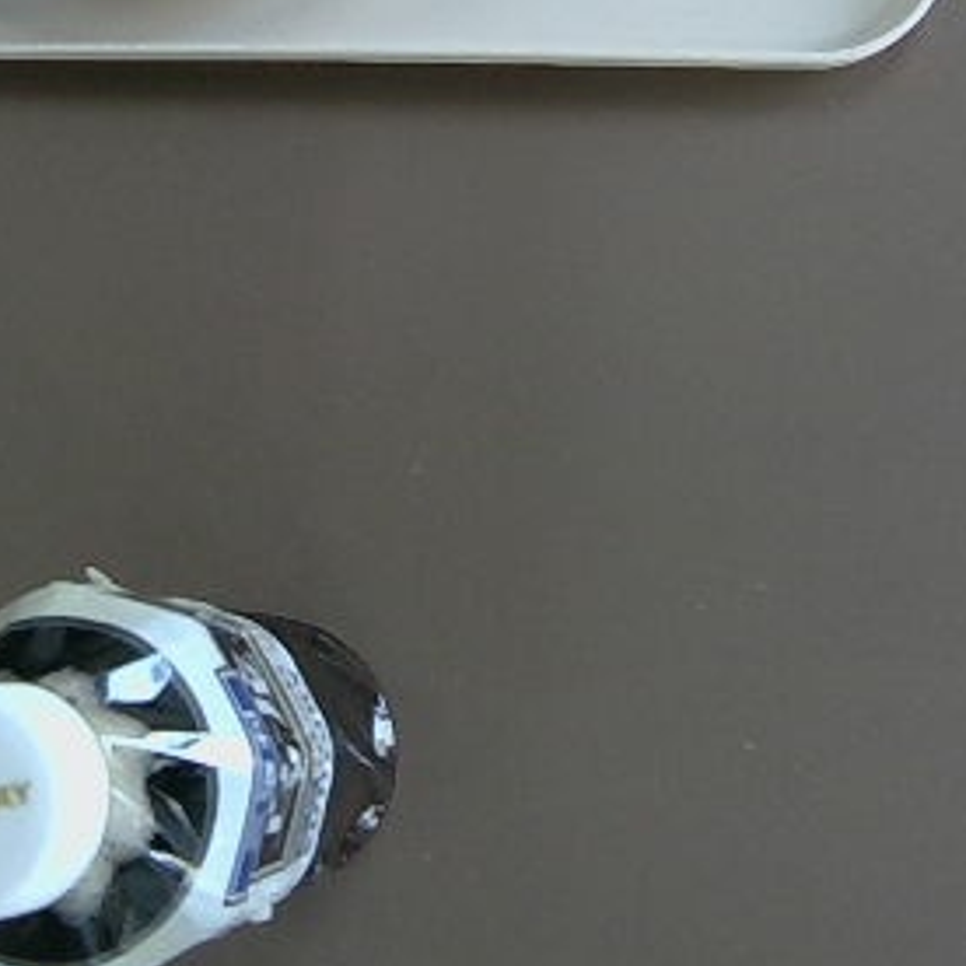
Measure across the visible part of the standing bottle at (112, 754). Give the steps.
Physical size ≈ 6.1 cm
Opposite edges: (10, 602), (228, 928)
Size in pixels = √((228 − 10)² + (928 − 602)²) = 392 px
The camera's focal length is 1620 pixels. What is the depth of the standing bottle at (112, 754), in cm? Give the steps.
Depth = focal length × physical size ÷ size in pixels = 1620 × 6.1 ÷ 392 = 25.2 cm
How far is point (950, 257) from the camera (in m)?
0.418
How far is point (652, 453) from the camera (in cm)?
41.8
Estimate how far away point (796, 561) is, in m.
0.405
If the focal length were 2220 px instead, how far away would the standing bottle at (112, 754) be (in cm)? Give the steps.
Depth = focal length × physical size ÷ size in pixels = 2220 × 6.1 ÷ 392 = 34.5 cm
